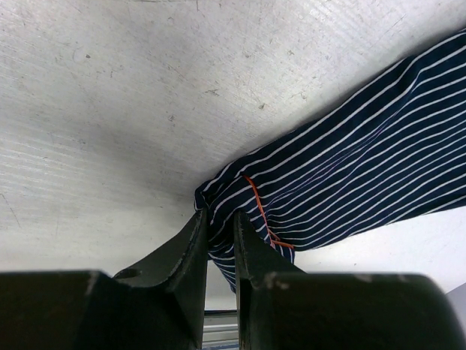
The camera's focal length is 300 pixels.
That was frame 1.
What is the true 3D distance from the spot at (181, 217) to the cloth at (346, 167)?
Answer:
9.6 cm
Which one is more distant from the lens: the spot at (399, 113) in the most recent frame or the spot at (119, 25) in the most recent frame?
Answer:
The spot at (399, 113) in the most recent frame
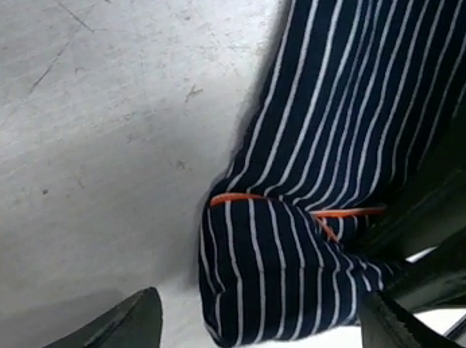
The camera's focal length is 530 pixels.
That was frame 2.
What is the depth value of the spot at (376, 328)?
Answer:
11.8 cm
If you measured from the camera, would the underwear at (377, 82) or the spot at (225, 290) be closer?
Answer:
The spot at (225, 290)
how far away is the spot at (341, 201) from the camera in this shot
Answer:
17.5 cm
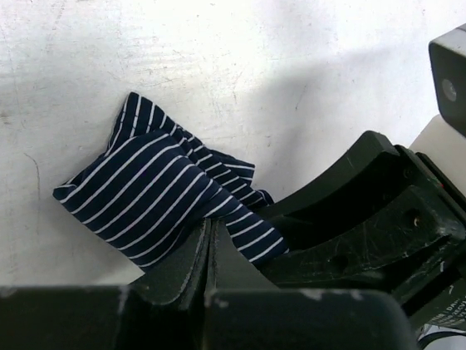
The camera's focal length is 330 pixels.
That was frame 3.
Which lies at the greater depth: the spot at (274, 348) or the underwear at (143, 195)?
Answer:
The underwear at (143, 195)
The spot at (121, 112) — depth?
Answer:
15.3 cm
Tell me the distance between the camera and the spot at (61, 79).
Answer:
13.6 cm
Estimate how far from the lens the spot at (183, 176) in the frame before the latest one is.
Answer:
15.4 cm
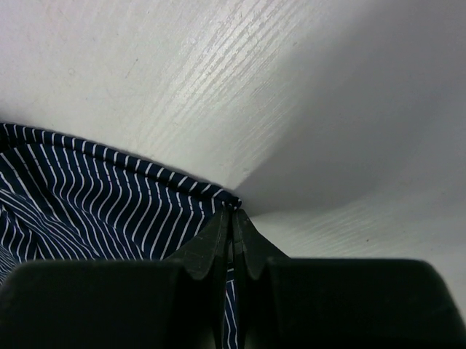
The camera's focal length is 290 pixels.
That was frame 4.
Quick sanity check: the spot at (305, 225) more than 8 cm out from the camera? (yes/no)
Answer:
Yes
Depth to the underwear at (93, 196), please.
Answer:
17.8 cm
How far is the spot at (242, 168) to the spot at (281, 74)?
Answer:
4.9 cm
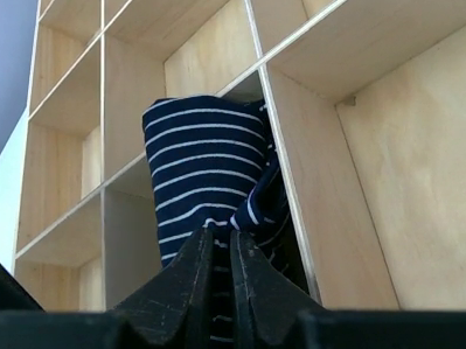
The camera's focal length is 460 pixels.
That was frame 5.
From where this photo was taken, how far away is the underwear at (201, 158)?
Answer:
16.0 cm
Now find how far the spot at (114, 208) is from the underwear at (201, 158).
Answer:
8.7 cm
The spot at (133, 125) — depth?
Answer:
26.5 cm
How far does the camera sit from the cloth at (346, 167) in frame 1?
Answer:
16.0 cm
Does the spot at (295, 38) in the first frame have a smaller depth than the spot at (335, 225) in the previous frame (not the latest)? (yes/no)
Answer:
Yes
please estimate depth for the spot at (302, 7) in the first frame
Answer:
10.6 cm
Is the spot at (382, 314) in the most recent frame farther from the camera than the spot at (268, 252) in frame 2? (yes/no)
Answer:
No
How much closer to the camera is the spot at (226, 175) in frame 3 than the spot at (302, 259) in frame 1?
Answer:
6.0 cm
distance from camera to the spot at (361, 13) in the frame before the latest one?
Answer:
9.3 cm
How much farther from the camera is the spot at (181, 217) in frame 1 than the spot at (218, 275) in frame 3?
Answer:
8.6 cm
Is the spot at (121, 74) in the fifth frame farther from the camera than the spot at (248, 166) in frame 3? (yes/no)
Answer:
Yes
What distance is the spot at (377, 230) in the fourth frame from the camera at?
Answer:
14.0 cm
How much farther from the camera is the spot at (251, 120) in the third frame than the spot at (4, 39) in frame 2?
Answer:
9.0 cm
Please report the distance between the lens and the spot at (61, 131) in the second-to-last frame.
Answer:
16.1 cm
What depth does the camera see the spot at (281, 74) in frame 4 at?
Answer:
11.1 cm
